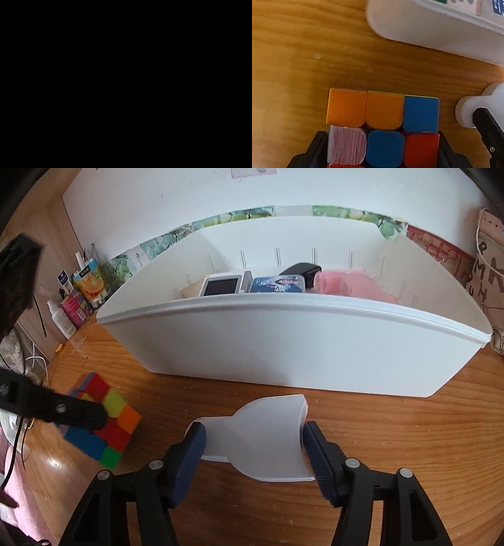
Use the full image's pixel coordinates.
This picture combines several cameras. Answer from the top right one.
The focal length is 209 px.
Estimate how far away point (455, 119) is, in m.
0.178
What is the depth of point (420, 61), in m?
0.172
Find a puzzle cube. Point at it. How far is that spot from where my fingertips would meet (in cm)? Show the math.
Where the fingertips would meet: at (377, 136), depth: about 13.1 cm
Puzzle cube: at (382, 149), depth: about 9.1 cm
Forward = object depth - fingertip depth = 9.1 - 13.1 = -4.0 cm
Right of the fingertips: about 0.3 cm
Down from the fingertips: about -0.4 cm
Distance = sqrt(forward^2 + right^2 + down^2) = sqrt((-4.0)^2 + 0.3^2 + (-0.4)^2) = 4.0 cm
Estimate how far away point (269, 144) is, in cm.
13.5
